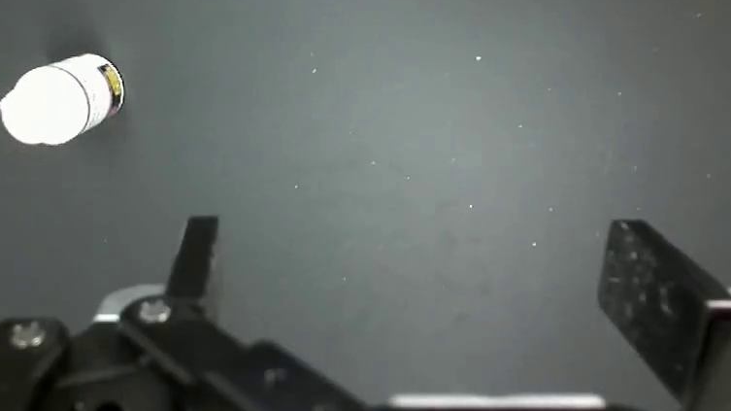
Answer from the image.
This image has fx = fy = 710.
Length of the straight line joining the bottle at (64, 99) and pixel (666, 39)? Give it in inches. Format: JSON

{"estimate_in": 16.7}

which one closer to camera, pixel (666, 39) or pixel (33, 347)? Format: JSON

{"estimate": "pixel (33, 347)"}

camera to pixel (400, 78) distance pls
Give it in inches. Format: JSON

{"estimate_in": 21.2}

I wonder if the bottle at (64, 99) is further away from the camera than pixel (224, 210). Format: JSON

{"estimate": false}

